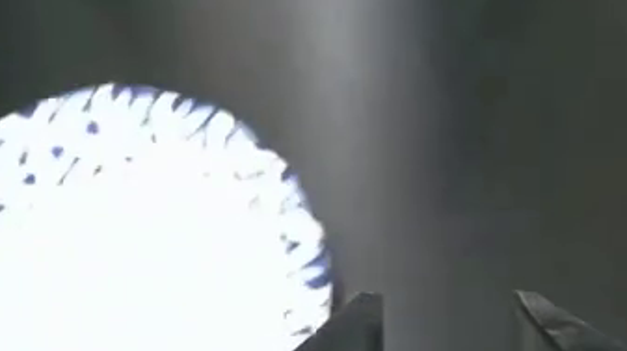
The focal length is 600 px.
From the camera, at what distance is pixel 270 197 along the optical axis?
25.3cm

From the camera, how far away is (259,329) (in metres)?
0.26

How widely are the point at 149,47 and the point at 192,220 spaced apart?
110mm

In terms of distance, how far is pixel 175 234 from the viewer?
284 mm

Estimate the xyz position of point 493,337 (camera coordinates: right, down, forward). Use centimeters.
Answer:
(7.8, 7.0, 25.1)

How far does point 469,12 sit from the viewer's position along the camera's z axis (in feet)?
1.06

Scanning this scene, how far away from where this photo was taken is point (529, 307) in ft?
0.30

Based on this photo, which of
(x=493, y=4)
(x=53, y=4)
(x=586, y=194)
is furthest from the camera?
(x=53, y=4)

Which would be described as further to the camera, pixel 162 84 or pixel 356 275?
pixel 162 84

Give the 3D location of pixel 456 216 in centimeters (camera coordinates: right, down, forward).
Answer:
(6.7, 1.9, 27.7)

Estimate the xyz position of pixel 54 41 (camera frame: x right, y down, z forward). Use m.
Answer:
(-0.136, -0.071, 0.355)

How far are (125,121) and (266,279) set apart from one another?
3.63 inches

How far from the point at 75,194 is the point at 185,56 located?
0.302ft

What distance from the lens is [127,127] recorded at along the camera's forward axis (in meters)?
0.28

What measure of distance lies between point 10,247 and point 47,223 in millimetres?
18

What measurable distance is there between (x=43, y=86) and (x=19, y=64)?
21mm

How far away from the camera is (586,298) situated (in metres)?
0.25

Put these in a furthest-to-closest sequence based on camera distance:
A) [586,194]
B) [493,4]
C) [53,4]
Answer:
[53,4]
[493,4]
[586,194]

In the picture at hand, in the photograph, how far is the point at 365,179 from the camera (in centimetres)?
29.2

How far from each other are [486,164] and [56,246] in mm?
201

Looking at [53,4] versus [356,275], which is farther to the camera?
[53,4]

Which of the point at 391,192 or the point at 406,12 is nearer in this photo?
the point at 391,192

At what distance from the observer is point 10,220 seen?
290 millimetres
